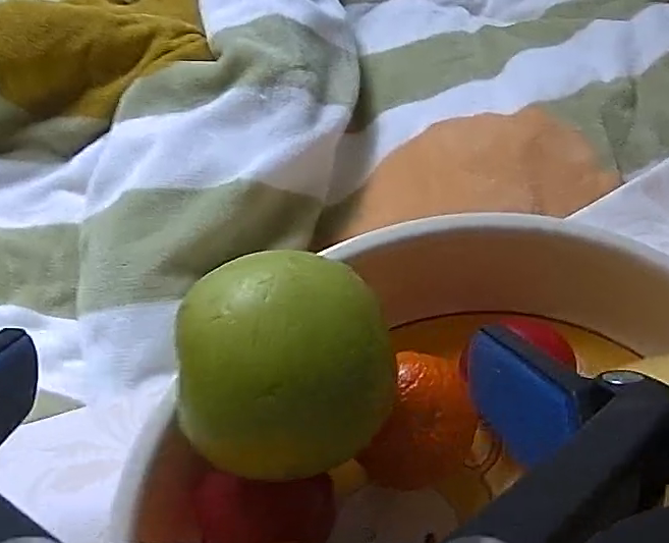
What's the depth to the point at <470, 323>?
0.222 m.

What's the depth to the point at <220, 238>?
0.404 m.

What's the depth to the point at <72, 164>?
0.486 m.

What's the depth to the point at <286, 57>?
0.456 m.

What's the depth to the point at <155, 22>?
0.509 m.

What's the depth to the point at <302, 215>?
0.437 m.

